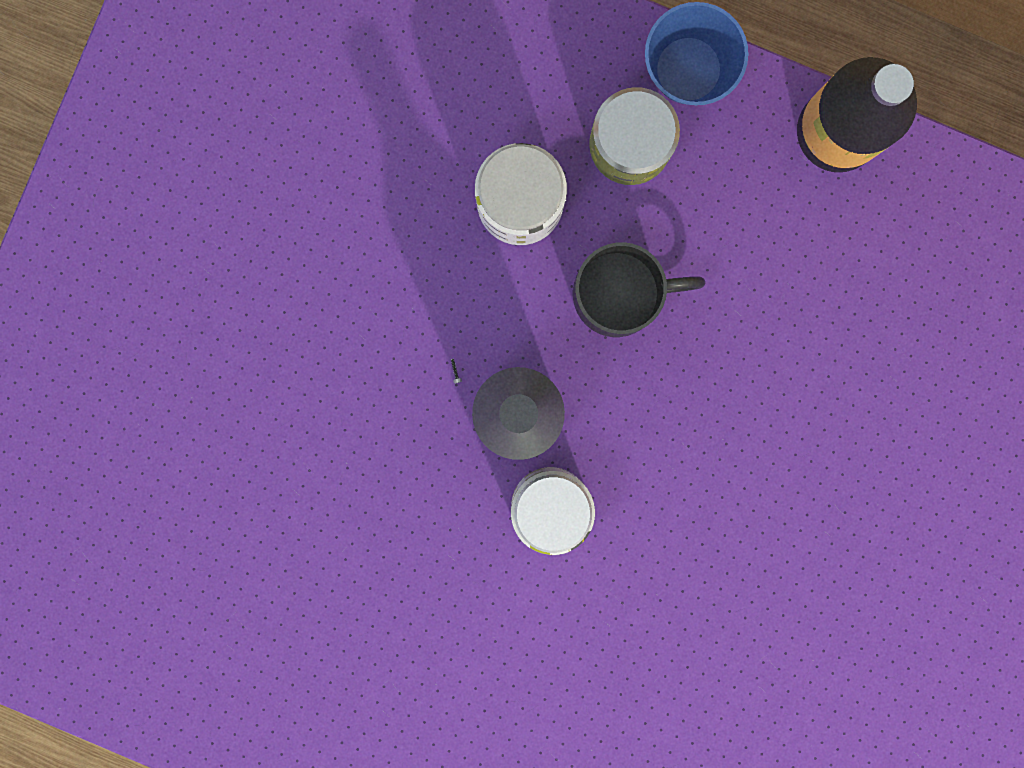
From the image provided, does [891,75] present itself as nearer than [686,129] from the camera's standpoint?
Yes

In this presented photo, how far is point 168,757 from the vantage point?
81.46 inches

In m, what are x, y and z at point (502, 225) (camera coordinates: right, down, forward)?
(-0.008, -0.133, 1.928)

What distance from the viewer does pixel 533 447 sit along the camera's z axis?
186.8 cm

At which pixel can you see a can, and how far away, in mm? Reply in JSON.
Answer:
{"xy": [634, 136], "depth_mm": 1964}

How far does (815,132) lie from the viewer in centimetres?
196.7

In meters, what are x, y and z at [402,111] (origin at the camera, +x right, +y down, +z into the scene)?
(-0.099, -0.246, 2.075)

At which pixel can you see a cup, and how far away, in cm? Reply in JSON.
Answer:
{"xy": [696, 53], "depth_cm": 207.1}

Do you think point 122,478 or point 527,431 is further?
point 122,478

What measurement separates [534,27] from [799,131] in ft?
0.84

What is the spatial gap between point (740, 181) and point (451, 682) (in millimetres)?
521

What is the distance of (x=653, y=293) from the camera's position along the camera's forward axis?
2069 mm

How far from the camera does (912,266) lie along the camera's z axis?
2073mm

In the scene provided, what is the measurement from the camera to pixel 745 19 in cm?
283.4

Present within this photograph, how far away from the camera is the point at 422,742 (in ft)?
6.79

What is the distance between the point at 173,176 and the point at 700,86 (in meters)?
0.48

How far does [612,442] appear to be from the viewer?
81.57 inches

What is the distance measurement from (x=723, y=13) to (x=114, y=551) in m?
0.72
